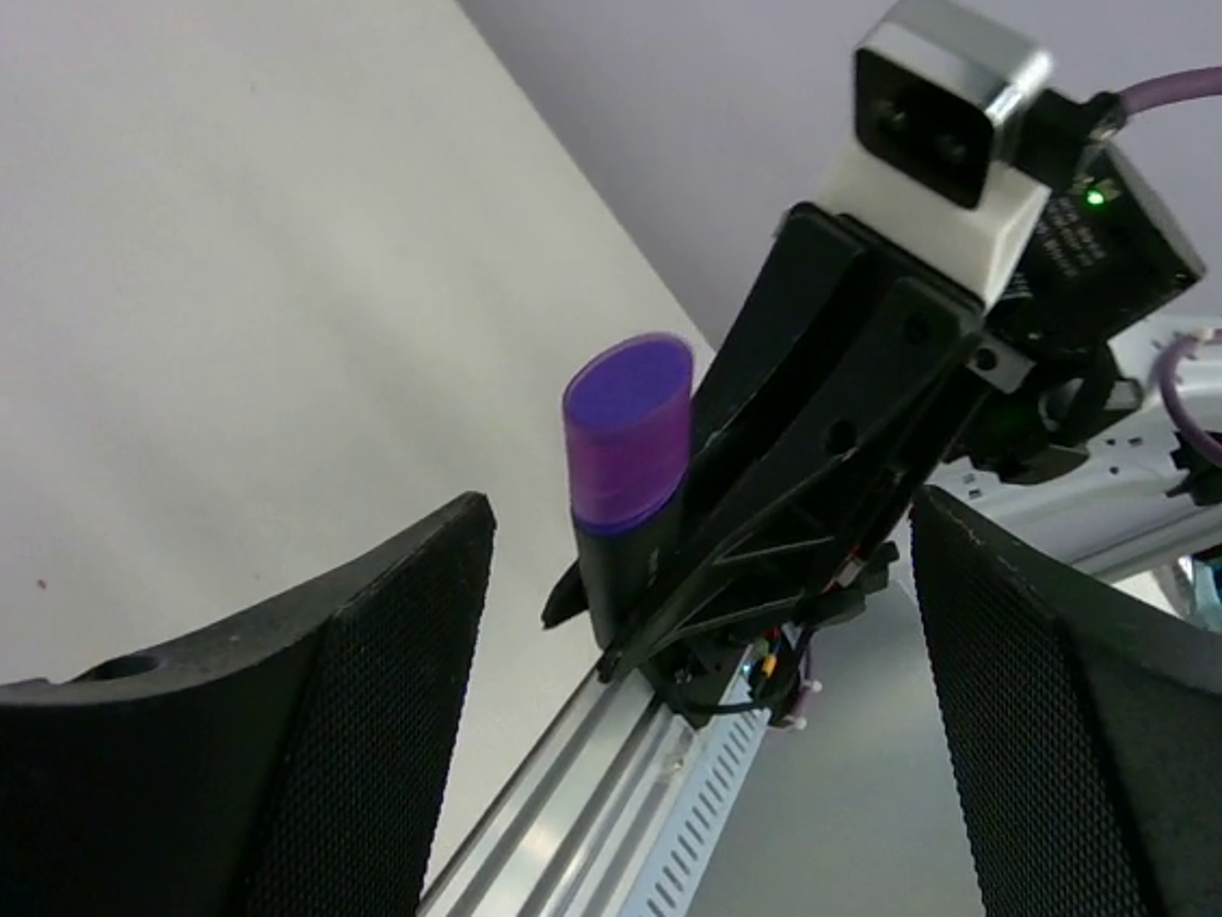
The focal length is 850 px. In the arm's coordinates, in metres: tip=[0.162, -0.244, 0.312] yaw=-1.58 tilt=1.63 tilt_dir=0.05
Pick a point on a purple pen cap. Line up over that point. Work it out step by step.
Purple pen cap: pixel (628, 407)
Where the gripper would land: (107, 875)
Gap right in the picture ≈ -0.021 m (measured parallel to the ground, though from here the point appears right of the landing spot)
Gap up in the picture ≈ 0.007 m
Picture right, in the arm's axes = (cos(yaw), sin(yaw)) = (cos(-1.58), sin(-1.58)) = (-0.009, -1.000)
Picture up, in the arm's axes = (-sin(yaw), cos(yaw)) = (1.000, -0.009)
Move = gap right × picture right + gap up × picture up = -0.021 × (-0.009, -1.000) + 0.007 × (1.000, -0.009) = (0.007, 0.021) m
Target = tip + move = (0.162, -0.244) + (0.007, 0.021) = (0.169, -0.223) m
Length of the move = √(0.007² + 0.021²) = 0.022 m
Lined up already (within 0.02 m)? 0.022 ≥ 0.02, so no
